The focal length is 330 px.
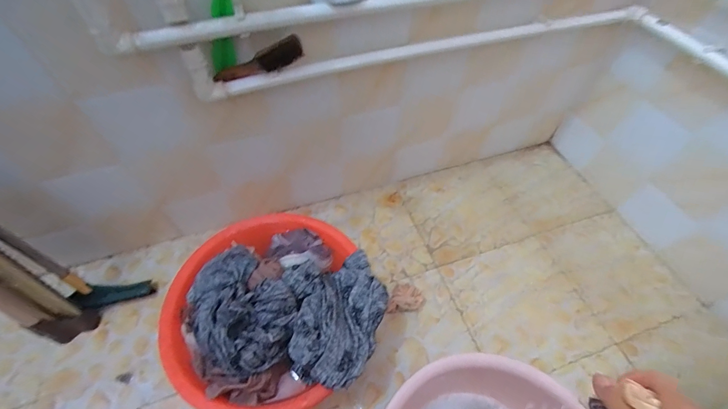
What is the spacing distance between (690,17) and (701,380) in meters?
0.72

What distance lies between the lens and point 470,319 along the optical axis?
756mm

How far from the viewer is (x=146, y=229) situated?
2.553 ft

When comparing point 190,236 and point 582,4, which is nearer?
point 582,4

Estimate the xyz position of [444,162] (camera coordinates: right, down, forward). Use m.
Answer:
(0.243, -0.128, 1.009)

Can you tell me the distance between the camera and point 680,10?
0.64m

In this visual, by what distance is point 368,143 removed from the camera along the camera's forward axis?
0.88 meters

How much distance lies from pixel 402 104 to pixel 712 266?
0.76m

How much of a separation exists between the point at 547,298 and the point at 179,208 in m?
0.89

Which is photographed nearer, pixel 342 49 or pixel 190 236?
pixel 342 49

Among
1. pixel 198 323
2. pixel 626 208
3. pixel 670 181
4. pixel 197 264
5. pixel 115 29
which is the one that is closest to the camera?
pixel 115 29

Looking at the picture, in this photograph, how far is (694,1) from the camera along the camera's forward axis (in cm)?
61.3

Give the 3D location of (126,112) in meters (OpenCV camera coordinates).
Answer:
(-0.496, -0.193, 0.696)

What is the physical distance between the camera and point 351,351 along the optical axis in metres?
0.56

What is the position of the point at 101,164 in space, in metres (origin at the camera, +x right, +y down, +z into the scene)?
(-0.507, -0.078, 0.644)

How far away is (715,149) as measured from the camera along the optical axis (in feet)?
2.16

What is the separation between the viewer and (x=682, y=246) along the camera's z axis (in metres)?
0.76

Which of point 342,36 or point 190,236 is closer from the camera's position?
point 342,36

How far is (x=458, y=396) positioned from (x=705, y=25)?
0.83m

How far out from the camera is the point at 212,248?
69.1 cm

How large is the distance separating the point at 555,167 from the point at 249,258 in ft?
2.94

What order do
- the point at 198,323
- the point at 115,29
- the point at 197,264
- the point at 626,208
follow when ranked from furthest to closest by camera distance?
the point at 626,208 > the point at 197,264 > the point at 198,323 > the point at 115,29

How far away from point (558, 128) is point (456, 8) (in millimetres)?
585
